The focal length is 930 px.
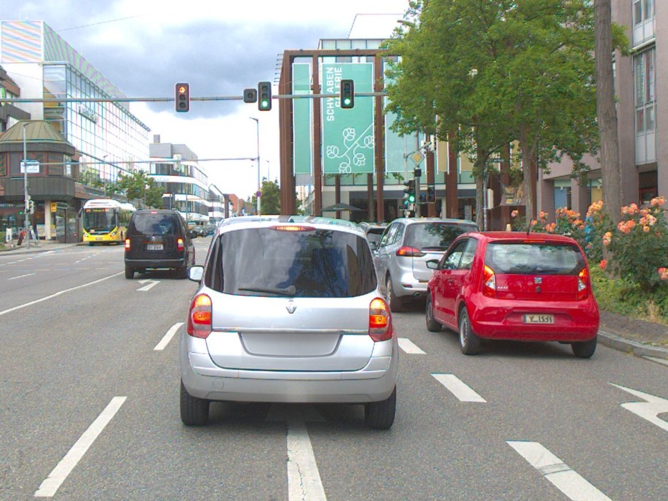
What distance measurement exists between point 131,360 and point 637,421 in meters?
5.38

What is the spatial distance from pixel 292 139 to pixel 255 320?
60392mm

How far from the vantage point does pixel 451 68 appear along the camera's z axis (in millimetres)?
23411

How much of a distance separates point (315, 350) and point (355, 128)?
5898cm

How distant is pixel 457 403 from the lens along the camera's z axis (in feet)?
27.0

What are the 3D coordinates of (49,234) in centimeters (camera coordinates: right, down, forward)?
(-2230, -120, 7193)

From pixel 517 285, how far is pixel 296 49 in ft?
181

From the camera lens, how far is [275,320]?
667 centimetres

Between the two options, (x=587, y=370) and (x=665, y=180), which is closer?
(x=587, y=370)

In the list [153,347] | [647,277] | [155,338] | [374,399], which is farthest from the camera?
[647,277]

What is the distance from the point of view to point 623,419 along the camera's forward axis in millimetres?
7737

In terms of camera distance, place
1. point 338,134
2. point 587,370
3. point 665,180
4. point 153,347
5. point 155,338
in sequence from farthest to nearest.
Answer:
point 338,134
point 665,180
point 155,338
point 153,347
point 587,370

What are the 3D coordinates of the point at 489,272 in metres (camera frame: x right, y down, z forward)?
(1.87, 0.25, 11.31)

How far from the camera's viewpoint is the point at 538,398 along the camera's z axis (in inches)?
342

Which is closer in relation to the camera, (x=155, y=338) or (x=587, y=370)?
(x=587, y=370)

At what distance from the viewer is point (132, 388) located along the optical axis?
8.49 meters

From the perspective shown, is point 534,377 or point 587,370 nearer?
point 534,377

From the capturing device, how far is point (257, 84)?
34.2 m

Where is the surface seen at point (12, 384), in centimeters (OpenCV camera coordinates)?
(-303, 121, 867)

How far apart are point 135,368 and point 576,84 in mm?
16355

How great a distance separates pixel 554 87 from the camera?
20.9m

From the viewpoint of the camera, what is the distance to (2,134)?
237ft

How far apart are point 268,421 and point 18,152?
2703 inches
